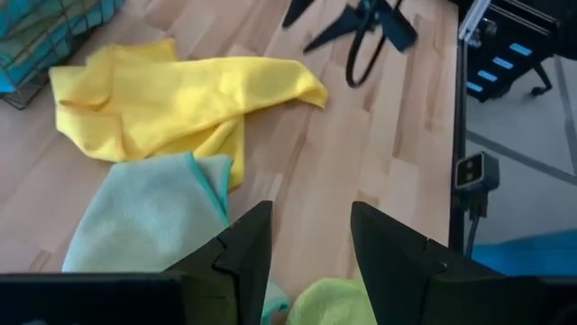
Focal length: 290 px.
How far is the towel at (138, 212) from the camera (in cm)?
26.1
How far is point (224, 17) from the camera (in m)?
0.433
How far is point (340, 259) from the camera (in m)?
0.327
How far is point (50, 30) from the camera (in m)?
0.294
